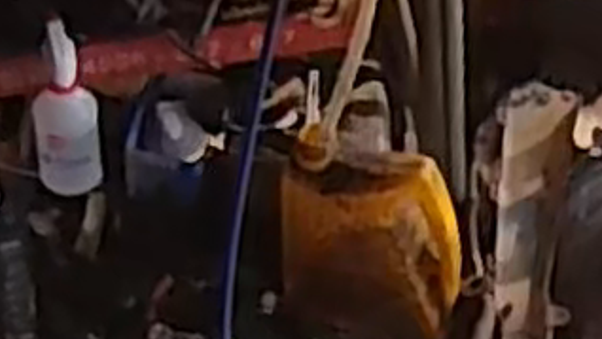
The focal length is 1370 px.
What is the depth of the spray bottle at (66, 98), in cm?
154.4
